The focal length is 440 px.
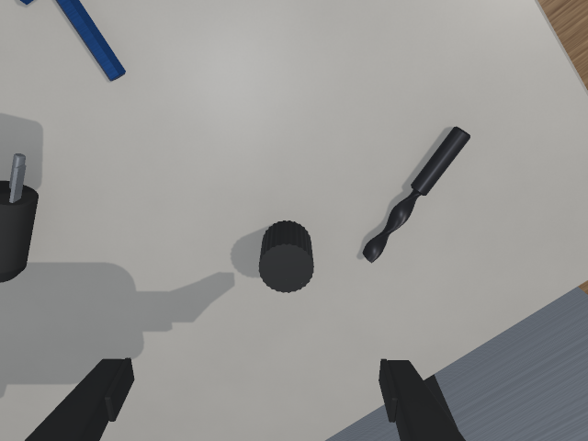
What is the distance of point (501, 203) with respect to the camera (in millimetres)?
219

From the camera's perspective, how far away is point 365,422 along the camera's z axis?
0.66 metres

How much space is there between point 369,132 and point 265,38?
6.3cm

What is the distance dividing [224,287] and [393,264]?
0.09 m

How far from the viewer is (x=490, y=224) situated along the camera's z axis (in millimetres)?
224

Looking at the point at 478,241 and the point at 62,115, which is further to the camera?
the point at 478,241

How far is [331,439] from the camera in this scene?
0.68 m

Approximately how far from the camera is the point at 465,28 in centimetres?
18.9

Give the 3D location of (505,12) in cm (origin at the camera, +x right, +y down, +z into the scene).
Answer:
(9.1, -8.9, 18.6)

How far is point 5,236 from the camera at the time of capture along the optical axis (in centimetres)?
19.7

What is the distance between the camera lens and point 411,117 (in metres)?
0.20

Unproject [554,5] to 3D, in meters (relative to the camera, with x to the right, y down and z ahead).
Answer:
(0.461, -0.380, 0.772)

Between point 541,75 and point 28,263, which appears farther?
point 28,263

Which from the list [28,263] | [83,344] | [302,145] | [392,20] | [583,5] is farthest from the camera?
[583,5]

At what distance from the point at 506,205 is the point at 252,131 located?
5.21 inches

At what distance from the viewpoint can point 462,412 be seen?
56.3 centimetres

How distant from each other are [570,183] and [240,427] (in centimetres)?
23.4
